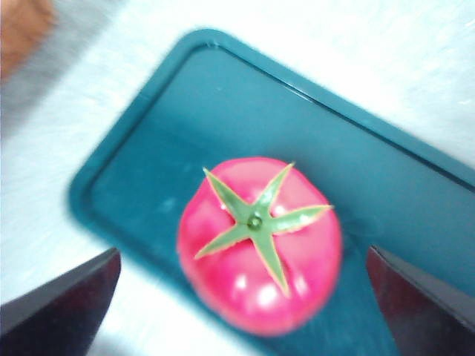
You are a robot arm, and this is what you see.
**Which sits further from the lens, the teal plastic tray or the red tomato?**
teal plastic tray

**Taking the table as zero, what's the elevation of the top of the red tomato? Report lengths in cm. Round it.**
7

